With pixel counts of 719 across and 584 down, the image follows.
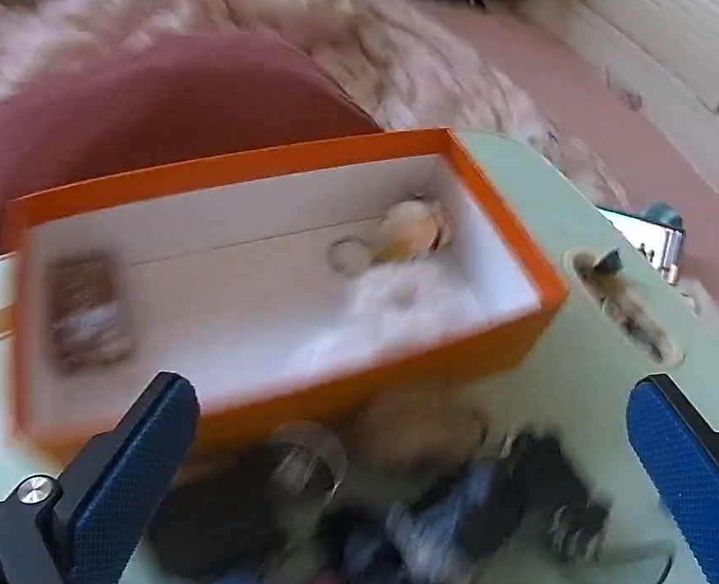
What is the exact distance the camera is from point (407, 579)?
18.2 centimetres

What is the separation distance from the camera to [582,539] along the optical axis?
198 mm

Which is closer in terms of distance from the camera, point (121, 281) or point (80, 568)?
point (80, 568)

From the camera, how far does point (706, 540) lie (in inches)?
2.62

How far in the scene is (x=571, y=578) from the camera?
0.733ft

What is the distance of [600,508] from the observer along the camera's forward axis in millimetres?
205

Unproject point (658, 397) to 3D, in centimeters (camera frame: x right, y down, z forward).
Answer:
(6.1, 2.4, 9.2)

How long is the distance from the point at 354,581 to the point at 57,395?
0.147m

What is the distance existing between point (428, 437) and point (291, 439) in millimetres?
56

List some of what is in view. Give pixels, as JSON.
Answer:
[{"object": "mint-green table", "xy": [588, 366]}, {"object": "small ring", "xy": [351, 253]}, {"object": "orange box", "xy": [479, 341]}, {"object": "black case", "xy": [219, 521]}]

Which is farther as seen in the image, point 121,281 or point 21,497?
point 121,281

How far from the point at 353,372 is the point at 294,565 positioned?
3.41 inches

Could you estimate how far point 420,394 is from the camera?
216mm

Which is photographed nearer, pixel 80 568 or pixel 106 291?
pixel 80 568

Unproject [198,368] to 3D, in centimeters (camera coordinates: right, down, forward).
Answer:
(-7.5, 3.7, 22.9)

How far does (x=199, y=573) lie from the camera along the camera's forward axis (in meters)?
0.171

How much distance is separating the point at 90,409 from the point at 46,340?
3.9 centimetres

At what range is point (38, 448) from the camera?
0.153m
